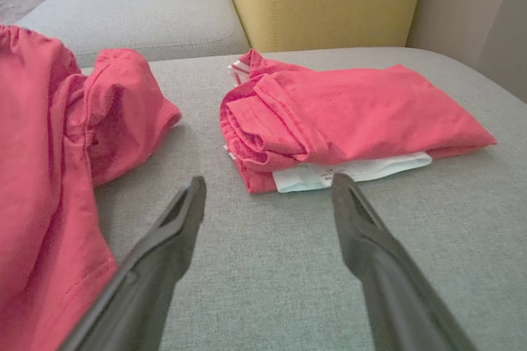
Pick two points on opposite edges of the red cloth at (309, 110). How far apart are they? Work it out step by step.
Physical size ≈ 21.0 cm
Endpoints: (220, 128), (435, 87)
Size in the image = sqrt((435 - 220)^2 + (128 - 87)^2) = 219 px
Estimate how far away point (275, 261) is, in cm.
20.0
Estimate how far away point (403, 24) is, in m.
0.61
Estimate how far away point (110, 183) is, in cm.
24.4
